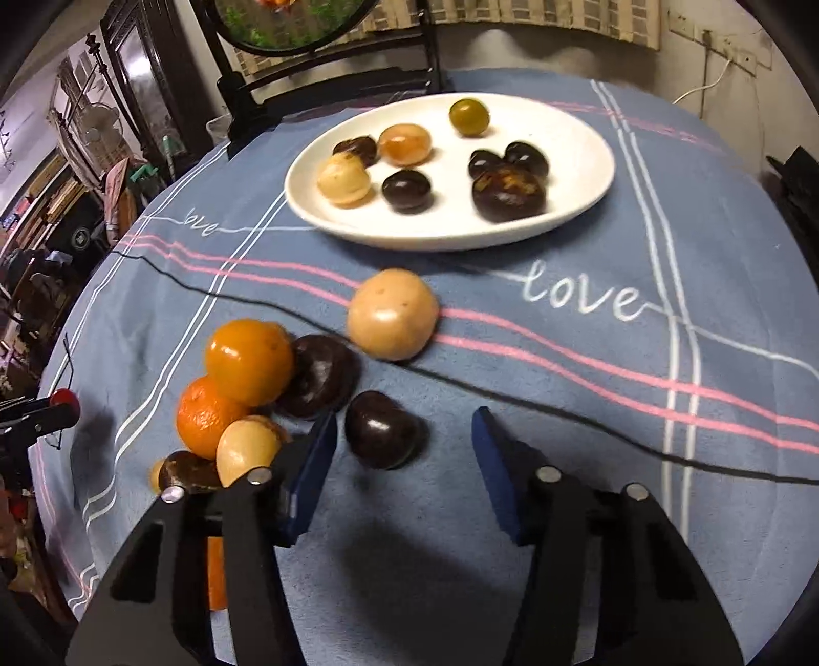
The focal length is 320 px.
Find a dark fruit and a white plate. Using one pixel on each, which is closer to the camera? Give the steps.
Dark fruit: at (382, 429), depth ≈ 11.4 cm
White plate: at (579, 154), depth ≈ 18.8 cm
Comparison: 11.4 < 18.8
Closer to the camera: dark fruit
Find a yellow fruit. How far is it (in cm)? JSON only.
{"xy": [250, 361], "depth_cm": 11.0}
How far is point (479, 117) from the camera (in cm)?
22.9
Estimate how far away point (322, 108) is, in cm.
38.6
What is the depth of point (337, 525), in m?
0.113
